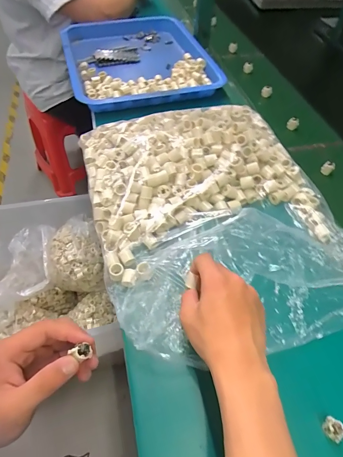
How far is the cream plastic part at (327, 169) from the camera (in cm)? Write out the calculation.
Edges: (332, 162), (322, 174)
Physical span ~ 3.0 cm
Apparent span = sqrt((332 - 322)**2 + (174 - 162)**2) = 16 px
Focal length ~ 300 px
Distance from the camera = focal length * physical span / apparent span = 300 * 3.0 / 16 = 56.2 cm
